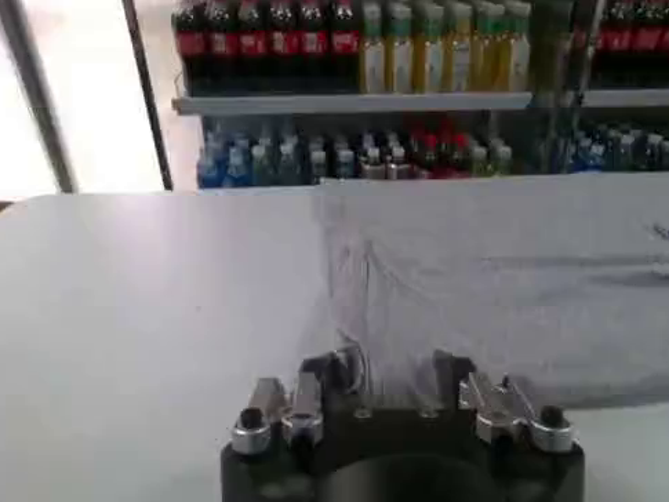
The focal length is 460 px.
which of the spot at pixel [562, 53] and the spot at pixel [141, 333] does the camera see from farther away
The spot at pixel [562, 53].

Give the depth of the spot at pixel [636, 145] relative to the camera. I need it in centimeters.
121.9 cm.

I'd like the distance from the camera to the spot at pixel [366, 148]. I need it in centimeters.
125.3 cm.

Any idea how far the spot at pixel [366, 148] is from the spot at pixel [636, 145], in centimeters?
75.5 cm.

Along the viewing direction, how far away is the spot at pixel [406, 124], in centimeters?
133.5 cm.

